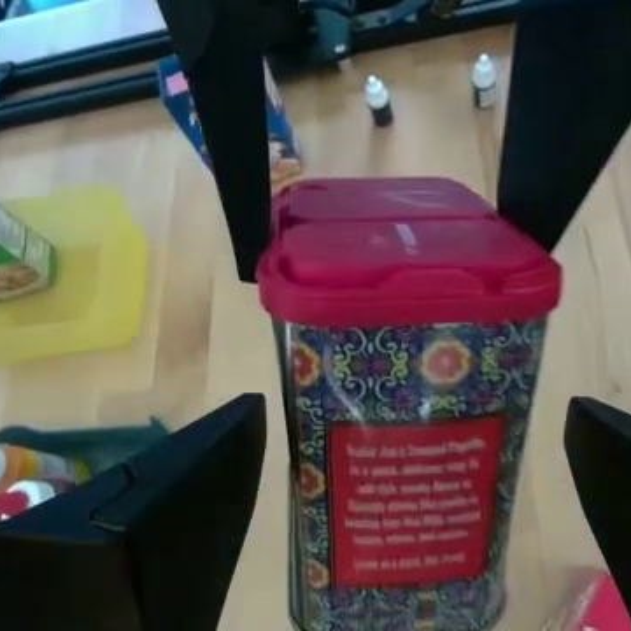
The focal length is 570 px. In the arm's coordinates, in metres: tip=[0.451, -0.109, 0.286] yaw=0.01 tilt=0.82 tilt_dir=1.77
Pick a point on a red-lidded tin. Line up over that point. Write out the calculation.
Red-lidded tin: pixel (407, 375)
Spot straight below the gripper: (413, 419)
Gap right in the image ≈ 0.002 m
Gap up in the image ≈ -0.001 m
Image right, in the arm's axes = (cos(yaw), sin(yaw)) = (cos(0.01), sin(0.01)) = (1.000, 0.010)
Image up, in the arm's axes = (-sin(yaw), cos(yaw)) = (-0.010, 1.000)
Move = gap right × image right + gap up × image up = 0.002 × (1.000, 0.010) + (-0.001) × (-0.010, 1.000) = (0.002, -0.001) m
Goal = tip + move = (0.451, -0.109) + (0.002, -0.001) = (0.453, -0.110) m
Distance to move = √(0.002² + (-0.001)²) = 0.002 m
Lined up before the move (within 0.02 m)? 0.002 < 0.02, so yes
